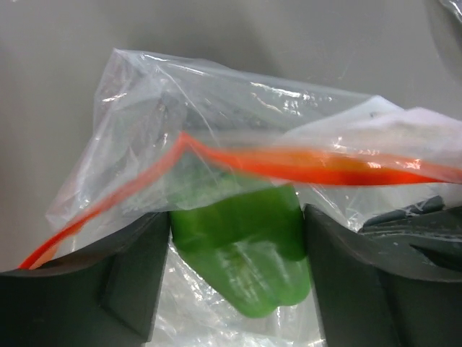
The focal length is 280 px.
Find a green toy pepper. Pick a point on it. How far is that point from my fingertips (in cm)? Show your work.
Where the fingertips would meet: at (236, 210), depth ≈ 14.9 cm
Green toy pepper: at (241, 241), depth ≈ 12.6 cm
Ahead = object depth - fingertip depth = 12.6 - 14.9 = -2.3 cm
Right of the fingertips ≈ 0.2 cm
Down from the fingertips ≈ 1.1 cm
Straight-line distance = √(ahead² + right² + down²) = √((-2.3)² + 0.2² + 1.1²) = 2.6 cm
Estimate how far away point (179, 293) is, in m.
0.198
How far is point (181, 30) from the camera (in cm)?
17.2
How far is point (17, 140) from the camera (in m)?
0.169
